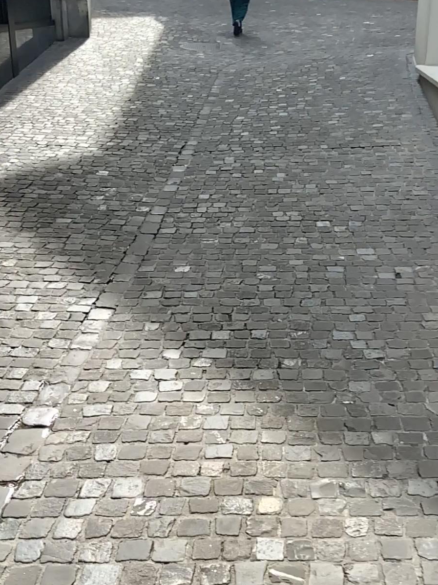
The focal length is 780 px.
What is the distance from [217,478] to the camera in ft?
8.42

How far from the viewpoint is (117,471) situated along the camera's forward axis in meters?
2.62

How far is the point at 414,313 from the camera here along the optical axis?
3.79 m

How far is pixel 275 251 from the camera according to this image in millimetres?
4656

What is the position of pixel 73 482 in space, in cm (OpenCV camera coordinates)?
(-48, 62, 257)

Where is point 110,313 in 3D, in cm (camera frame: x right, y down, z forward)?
(-53, 11, 390)

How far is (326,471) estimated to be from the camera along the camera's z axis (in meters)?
2.58

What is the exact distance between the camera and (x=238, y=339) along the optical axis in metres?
3.58

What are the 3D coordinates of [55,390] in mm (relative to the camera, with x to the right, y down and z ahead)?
(-656, 396, 3172)

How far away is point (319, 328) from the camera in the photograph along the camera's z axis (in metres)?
3.66

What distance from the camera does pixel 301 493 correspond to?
247 centimetres

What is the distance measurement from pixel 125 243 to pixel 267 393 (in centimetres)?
203

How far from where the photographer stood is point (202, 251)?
4685 mm
